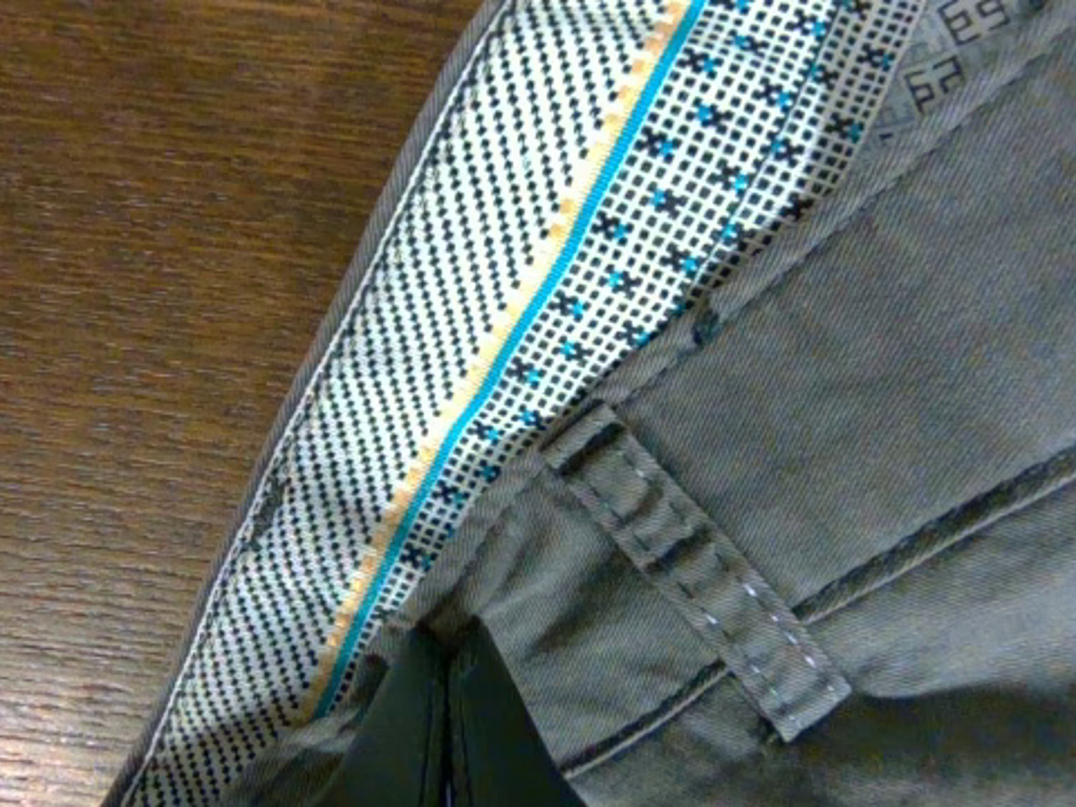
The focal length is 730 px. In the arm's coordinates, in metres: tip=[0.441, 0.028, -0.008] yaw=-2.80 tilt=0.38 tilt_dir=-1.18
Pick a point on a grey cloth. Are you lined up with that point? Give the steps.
Grey cloth: at (897, 413)
Going straight down, the gripper lands at: (449, 650)
Offset right in the image ≈ 0.059 m
Offset up in the image ≈ 0.033 m
Image right, in the arm's axes = (cos(yaw), sin(yaw)) = (cos(-2.80), sin(-2.80)) = (-0.942, -0.335)
Image up, in the arm's axes = (-sin(yaw), cos(yaw)) = (0.335, -0.942)
Move = offset right × image right + offset up × image up = 0.059 × (-0.942, -0.335) + 0.033 × (0.335, -0.942) = (-0.045, -0.051) m
New position = tip + move = (0.441, 0.028) + (-0.045, -0.051) = (0.396, -0.023) m
Length of the move = √((-0.045)² + (-0.051)²) = 0.068 m
Lined up (within 0.02 m)? 0.068 ≥ 0.02, so no
